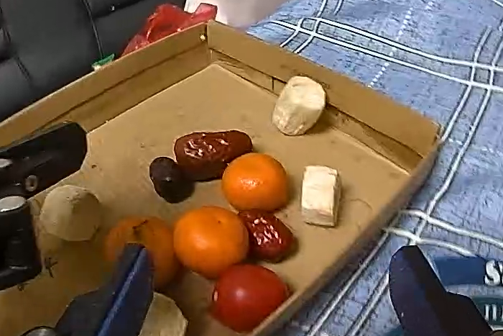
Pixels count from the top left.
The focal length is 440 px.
**Question:** Estimate the red tomato's real width, not how big it looks in the image. Measure in m.
**Answer:** about 0.031 metres

